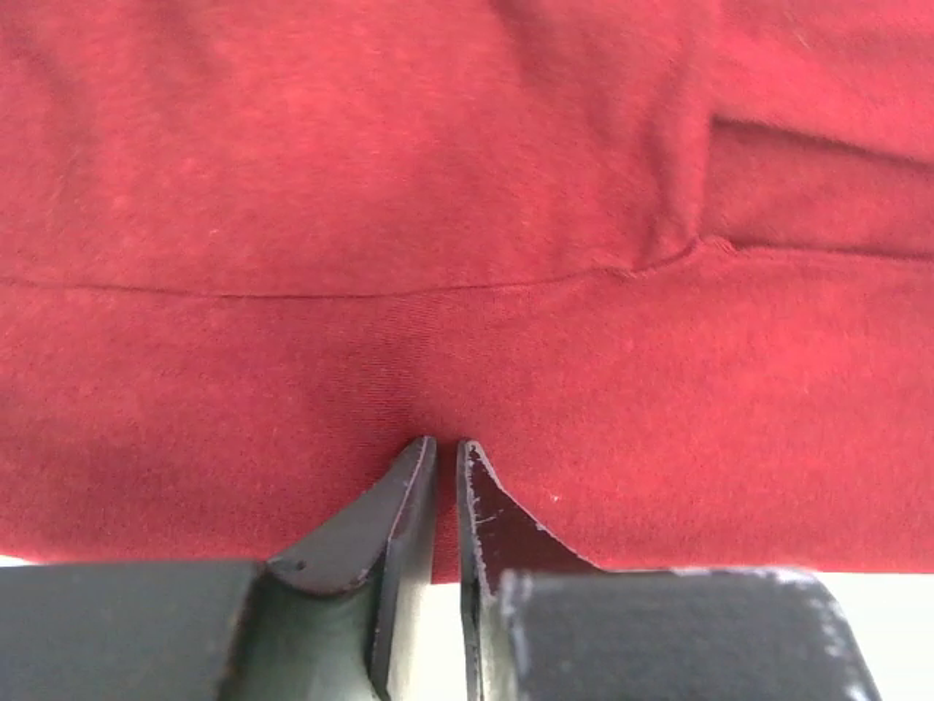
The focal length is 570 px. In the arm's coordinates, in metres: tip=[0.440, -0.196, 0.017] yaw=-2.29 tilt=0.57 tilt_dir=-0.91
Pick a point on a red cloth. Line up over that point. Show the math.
Red cloth: at (615, 241)
Spot straight below the gripper: (445, 448)
Offset right in the image ~ 0.043 m
Offset up in the image ~ 0.052 m
Image right, in the arm's axes = (cos(yaw), sin(yaw)) = (cos(-2.29), sin(-2.29)) = (-0.659, -0.752)
Image up, in the arm's axes = (-sin(yaw), cos(yaw)) = (0.752, -0.659)
Move = offset right * image right + offset up * image up = 0.043 * (-0.659, -0.752) + 0.052 * (0.752, -0.659) = (0.011, -0.067) m
Goal = tip + move = (0.440, -0.196) + (0.011, -0.067) = (0.451, -0.263) m
Distance to move = sqrt(0.011**2 + (-0.067)**2) = 0.068 m
Lined up to begin with (within 0.02 m)? 0.068 >= 0.02, so no
